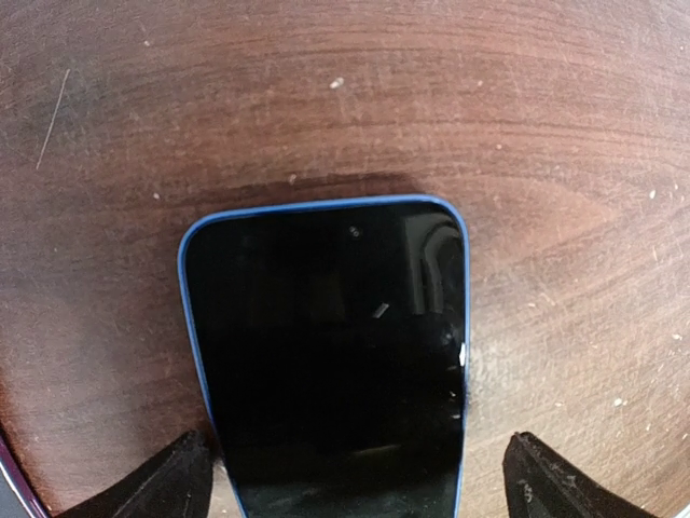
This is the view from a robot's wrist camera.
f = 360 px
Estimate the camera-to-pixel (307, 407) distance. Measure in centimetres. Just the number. 8.9
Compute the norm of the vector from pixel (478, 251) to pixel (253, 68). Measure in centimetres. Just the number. 8.0
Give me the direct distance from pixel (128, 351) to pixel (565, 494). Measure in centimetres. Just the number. 11.5
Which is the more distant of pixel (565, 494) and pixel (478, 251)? pixel (478, 251)
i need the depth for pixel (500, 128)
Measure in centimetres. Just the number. 9.6
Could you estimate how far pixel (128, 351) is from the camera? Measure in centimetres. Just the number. 8.7
